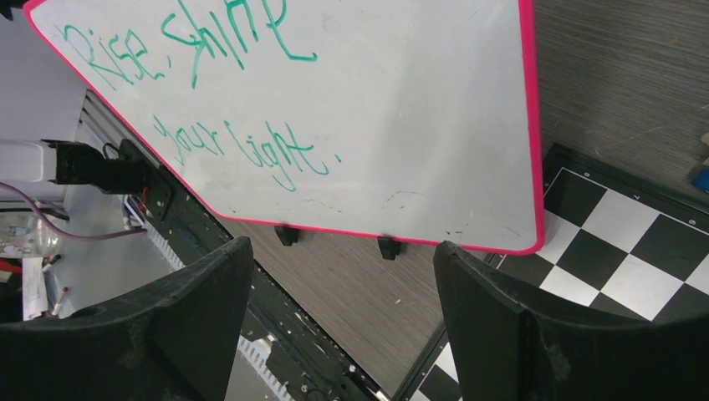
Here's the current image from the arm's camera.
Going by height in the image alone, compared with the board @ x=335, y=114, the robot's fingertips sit lower.
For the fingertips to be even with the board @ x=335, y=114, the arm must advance 5.4 inches.
